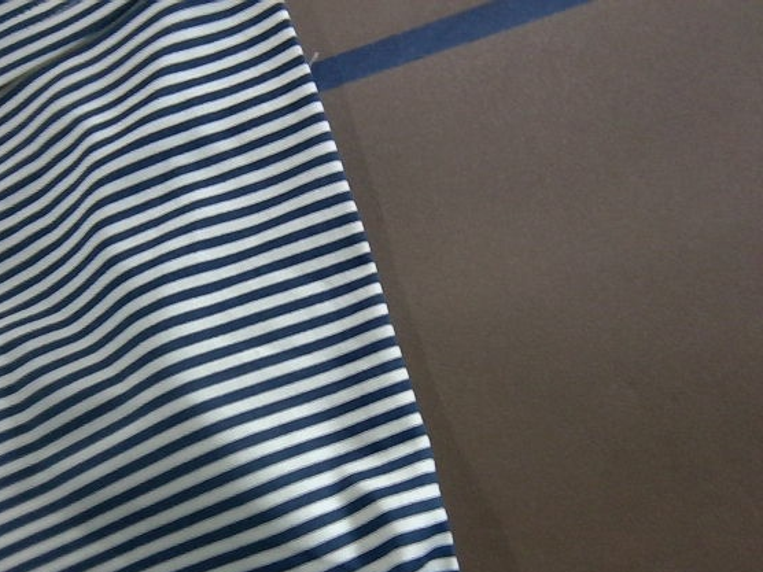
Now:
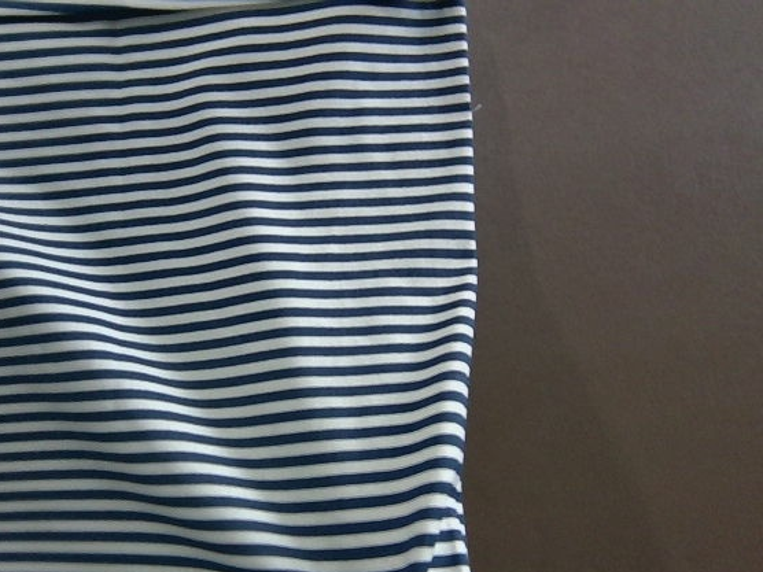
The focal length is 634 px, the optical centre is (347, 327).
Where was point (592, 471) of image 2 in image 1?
out of view
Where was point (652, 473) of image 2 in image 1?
out of view
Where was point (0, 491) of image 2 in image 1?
out of view
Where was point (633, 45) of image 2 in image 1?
out of view
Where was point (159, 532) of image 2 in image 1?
out of view
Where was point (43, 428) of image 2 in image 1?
out of view
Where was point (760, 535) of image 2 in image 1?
out of view
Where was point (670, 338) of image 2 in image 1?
out of view
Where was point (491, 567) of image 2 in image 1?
out of view
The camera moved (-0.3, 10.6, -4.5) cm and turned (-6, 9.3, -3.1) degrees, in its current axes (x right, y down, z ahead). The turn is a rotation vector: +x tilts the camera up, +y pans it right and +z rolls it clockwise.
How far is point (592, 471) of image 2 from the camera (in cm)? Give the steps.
Match in image 1: out of view, so can't triangulate
Depth by eye: about 21.4 cm
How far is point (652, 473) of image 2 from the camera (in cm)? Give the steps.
Match in image 1: out of view, so can't triangulate
Depth by eye: about 21.4 cm
